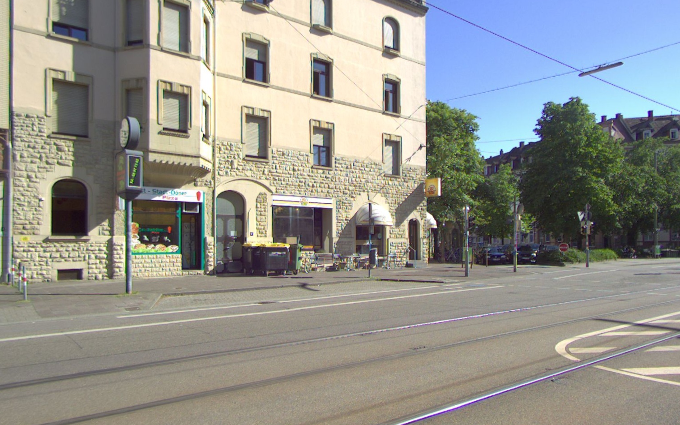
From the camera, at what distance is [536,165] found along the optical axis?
39.3 metres

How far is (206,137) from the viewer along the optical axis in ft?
60.9

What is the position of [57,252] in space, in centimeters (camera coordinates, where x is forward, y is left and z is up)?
(1507, 1010, -137)

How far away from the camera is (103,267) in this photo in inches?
630

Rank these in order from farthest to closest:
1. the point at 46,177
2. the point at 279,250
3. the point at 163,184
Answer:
the point at 279,250 > the point at 163,184 > the point at 46,177

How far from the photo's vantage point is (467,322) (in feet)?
26.5

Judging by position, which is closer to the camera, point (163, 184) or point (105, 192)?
point (105, 192)

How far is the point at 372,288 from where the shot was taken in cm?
1543

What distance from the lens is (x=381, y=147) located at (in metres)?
25.6

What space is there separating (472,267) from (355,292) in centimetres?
1220

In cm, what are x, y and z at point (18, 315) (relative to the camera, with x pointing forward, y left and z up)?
(931, 721, -222)

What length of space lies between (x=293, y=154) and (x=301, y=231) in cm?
633

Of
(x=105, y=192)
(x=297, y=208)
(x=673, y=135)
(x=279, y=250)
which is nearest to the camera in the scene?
(x=105, y=192)

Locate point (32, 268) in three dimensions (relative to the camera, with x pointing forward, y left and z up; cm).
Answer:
(1456, 1073, -188)

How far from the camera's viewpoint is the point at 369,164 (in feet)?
81.9

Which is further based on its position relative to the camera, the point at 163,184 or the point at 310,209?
the point at 310,209

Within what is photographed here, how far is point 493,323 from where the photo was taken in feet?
26.1

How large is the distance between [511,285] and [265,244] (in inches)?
378

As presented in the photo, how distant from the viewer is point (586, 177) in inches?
1443

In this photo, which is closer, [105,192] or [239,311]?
[239,311]

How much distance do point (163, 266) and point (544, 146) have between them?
33.6 metres

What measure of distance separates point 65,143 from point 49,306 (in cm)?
756

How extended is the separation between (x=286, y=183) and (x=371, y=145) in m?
6.07
